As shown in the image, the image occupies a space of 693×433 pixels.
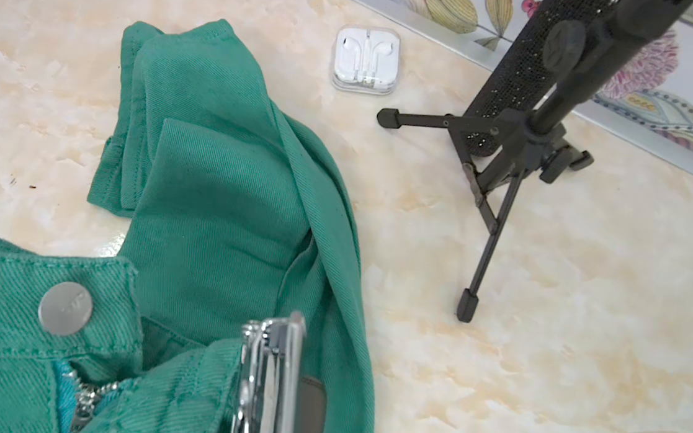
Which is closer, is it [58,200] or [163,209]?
[163,209]

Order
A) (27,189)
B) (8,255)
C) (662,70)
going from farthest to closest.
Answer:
(662,70) > (27,189) > (8,255)

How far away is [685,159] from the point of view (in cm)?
43.0

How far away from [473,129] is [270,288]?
181mm

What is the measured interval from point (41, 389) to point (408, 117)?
312 mm

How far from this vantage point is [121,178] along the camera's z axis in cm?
30.8

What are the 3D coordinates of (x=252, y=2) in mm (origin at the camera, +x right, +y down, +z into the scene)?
(-98, -202, 421)

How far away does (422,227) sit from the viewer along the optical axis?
355mm

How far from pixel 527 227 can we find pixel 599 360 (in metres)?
0.10

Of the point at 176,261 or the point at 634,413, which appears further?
the point at 634,413

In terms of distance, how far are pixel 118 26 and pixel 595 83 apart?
1.291 feet

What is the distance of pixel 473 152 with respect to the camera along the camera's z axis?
371mm

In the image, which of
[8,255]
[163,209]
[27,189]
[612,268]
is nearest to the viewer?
[8,255]

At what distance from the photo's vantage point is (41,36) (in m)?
0.37

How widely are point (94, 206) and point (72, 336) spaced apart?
21.8cm

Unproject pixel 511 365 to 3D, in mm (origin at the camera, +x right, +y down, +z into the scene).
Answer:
(114, 100, 324)

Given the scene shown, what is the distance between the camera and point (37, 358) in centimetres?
12.6

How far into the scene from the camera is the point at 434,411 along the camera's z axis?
30.2 cm

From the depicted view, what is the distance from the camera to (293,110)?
1.239ft

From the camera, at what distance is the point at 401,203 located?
0.36m

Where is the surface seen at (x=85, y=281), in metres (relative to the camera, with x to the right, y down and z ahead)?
(-0.095, 0.022, 0.135)

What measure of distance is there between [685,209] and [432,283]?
8.62 inches
